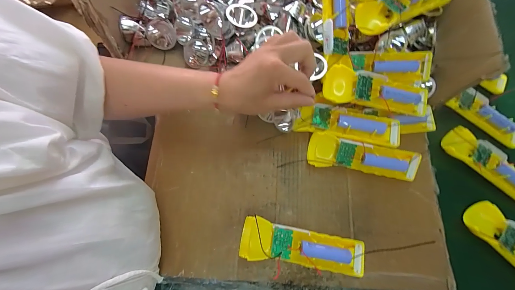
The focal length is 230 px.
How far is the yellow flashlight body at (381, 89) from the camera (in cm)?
32.5
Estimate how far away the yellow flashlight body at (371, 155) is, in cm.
33.9
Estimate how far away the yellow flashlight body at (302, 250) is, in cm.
29.8
